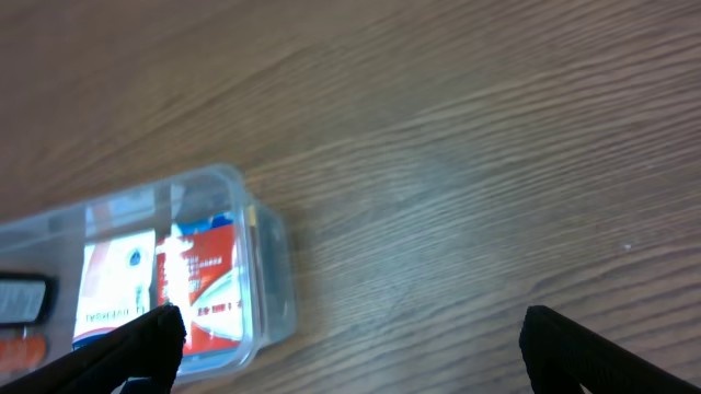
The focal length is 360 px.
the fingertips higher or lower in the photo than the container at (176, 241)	lower
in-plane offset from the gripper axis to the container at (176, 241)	left: 0.14 m, down: 0.08 m
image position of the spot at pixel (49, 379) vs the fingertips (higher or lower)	lower
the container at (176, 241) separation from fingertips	0.24 m
